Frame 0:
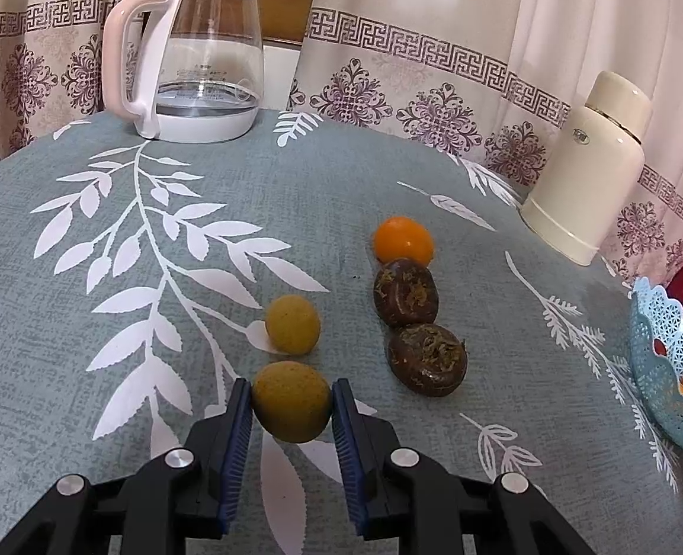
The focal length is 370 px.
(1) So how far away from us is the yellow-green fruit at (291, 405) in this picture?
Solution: From the viewpoint of this photo, the yellow-green fruit at (291, 405) is 10.8 cm away.
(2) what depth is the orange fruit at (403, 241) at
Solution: The orange fruit at (403, 241) lies at roughly 23.6 cm from the camera.
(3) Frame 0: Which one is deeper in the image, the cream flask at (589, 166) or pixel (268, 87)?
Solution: Of pixel (268, 87) and the cream flask at (589, 166), the one farther from the camera is pixel (268, 87).
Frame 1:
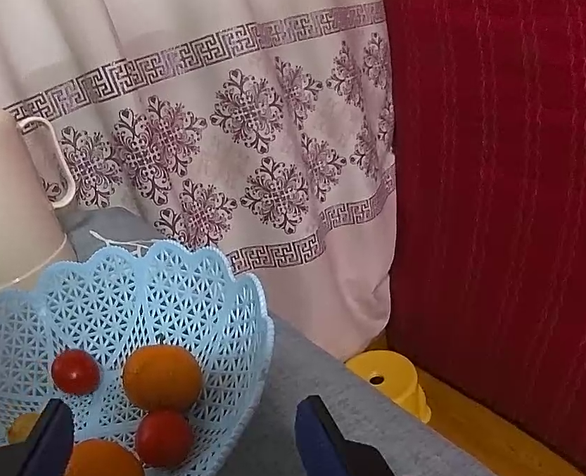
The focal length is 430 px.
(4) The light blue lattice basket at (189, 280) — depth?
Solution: From where the picture was taken, the light blue lattice basket at (189, 280) is about 24.3 cm away.
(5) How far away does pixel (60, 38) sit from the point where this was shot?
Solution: The range from the camera to pixel (60, 38) is 52.1 cm.
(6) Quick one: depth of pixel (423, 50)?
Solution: In this image, the depth of pixel (423, 50) is roughly 87.5 cm.
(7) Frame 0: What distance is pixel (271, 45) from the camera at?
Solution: Pixel (271, 45) lies at roughly 49.2 cm from the camera.
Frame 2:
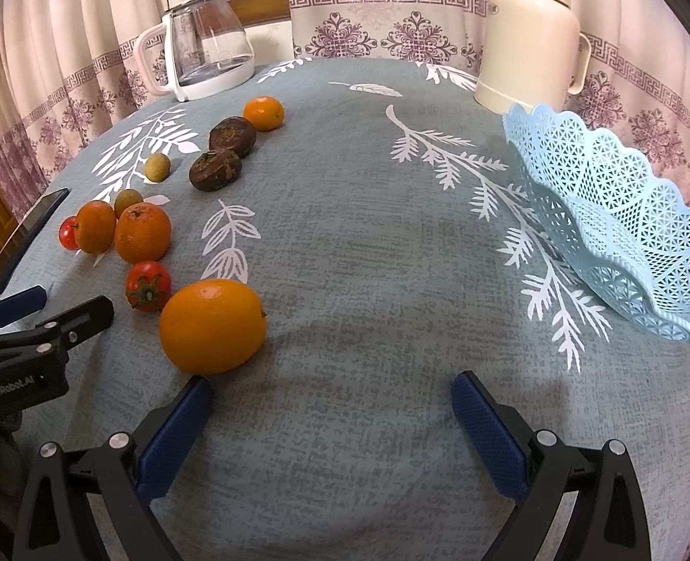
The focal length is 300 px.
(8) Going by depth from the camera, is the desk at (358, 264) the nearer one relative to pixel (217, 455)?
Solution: No.
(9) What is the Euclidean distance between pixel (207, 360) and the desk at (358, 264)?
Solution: The actual distance between pixel (207, 360) and the desk at (358, 264) is close to 8.3 cm.
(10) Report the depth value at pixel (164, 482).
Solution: The distance from the camera to pixel (164, 482) is 5.7 cm.
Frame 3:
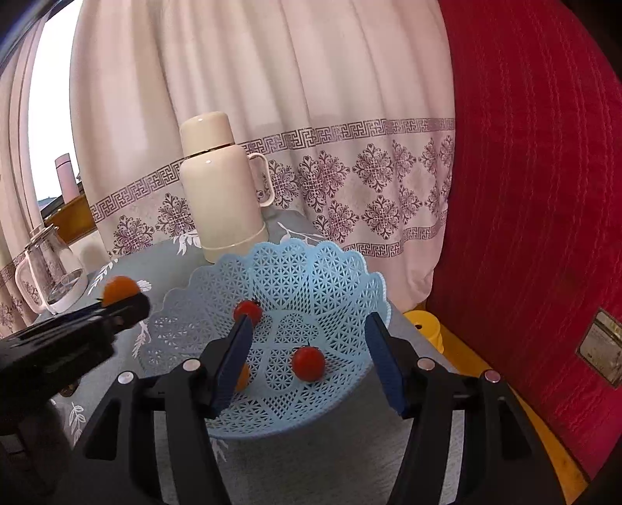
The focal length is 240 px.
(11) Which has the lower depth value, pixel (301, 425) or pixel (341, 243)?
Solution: Between pixel (341, 243) and pixel (301, 425), the nearer to the camera turns out to be pixel (301, 425).
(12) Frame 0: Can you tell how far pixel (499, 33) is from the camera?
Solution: From where the picture was taken, pixel (499, 33) is about 44.6 cm away.
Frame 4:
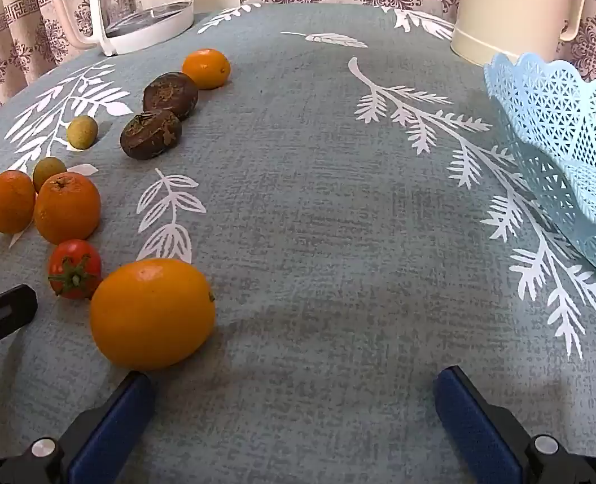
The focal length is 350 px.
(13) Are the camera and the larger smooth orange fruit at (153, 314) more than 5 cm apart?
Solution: Yes.
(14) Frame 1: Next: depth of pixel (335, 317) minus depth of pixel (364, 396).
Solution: Pixel (335, 317) is more remote from the camera than pixel (364, 396) by 78.5 cm.
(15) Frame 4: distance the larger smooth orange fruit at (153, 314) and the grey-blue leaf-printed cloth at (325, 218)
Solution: The real-world distance between the larger smooth orange fruit at (153, 314) and the grey-blue leaf-printed cloth at (325, 218) is approximately 8.6 cm.
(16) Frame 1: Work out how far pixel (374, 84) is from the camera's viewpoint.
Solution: The photo places pixel (374, 84) at a depth of 94.0 cm.
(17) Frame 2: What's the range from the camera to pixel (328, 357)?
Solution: Pixel (328, 357) appears at a camera distance of 11.5 cm.
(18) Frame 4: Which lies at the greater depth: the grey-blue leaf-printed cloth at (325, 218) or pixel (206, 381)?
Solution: Between the grey-blue leaf-printed cloth at (325, 218) and pixel (206, 381), the more distant from the lens is the grey-blue leaf-printed cloth at (325, 218).
